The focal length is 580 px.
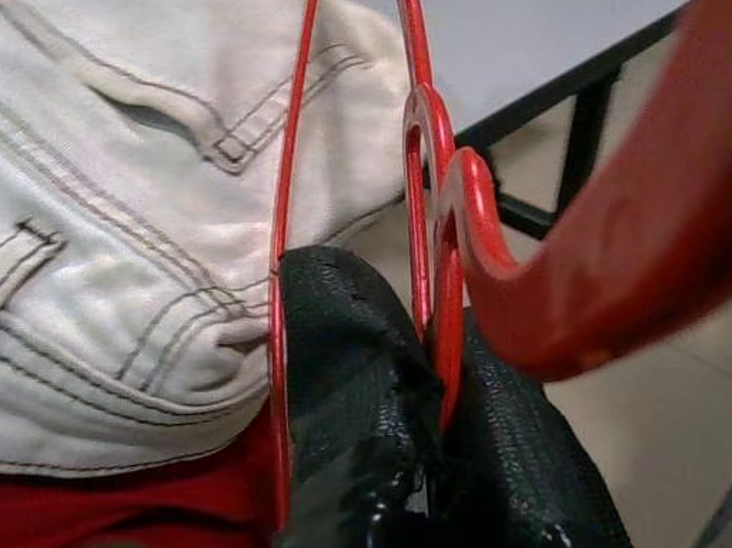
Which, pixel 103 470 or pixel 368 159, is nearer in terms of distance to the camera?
pixel 103 470

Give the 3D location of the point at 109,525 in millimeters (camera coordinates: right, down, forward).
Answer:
(-68, 67, 154)

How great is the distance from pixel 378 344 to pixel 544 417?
20 millimetres

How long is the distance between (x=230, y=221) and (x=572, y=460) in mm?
107

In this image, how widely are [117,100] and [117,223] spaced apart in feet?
0.19

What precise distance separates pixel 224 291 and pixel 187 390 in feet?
0.08

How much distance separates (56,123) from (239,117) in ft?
0.16

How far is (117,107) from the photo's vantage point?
17.2 centimetres

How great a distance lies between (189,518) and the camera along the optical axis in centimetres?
16.8

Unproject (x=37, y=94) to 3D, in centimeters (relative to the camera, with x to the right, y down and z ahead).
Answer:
(-9.3, -5.1, 16.5)

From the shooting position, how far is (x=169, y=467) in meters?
0.16

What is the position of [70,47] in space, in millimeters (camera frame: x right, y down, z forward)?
(-94, -72, 185)

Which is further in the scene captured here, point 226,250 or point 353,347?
point 226,250

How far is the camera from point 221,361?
135mm

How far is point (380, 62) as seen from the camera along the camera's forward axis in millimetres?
242

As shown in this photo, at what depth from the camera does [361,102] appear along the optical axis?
0.649ft

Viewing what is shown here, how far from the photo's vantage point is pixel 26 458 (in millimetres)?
129

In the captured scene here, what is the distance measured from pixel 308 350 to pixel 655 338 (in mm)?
42

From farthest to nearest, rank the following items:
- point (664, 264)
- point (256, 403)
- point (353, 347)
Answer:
point (256, 403)
point (353, 347)
point (664, 264)

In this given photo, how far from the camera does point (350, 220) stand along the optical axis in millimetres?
175

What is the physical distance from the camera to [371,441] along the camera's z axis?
5.7 centimetres

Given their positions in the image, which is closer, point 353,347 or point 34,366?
point 353,347

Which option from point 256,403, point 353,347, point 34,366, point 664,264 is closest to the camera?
point 664,264
